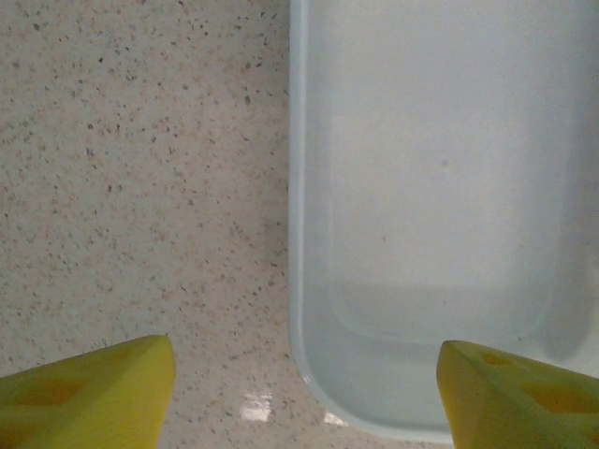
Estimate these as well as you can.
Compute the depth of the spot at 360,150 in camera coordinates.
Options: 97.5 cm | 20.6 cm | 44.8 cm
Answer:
20.6 cm
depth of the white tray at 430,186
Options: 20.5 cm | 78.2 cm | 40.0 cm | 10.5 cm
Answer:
20.5 cm
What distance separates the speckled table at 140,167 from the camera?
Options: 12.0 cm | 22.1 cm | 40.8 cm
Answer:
22.1 cm
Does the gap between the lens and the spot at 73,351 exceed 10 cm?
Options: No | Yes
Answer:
Yes
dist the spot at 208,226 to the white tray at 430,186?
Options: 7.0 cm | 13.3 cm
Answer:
13.3 cm
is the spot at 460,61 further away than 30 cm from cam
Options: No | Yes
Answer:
No
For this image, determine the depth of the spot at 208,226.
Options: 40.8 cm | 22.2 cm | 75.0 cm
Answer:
22.2 cm
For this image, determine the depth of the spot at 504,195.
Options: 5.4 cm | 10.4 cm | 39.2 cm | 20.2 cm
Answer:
20.2 cm
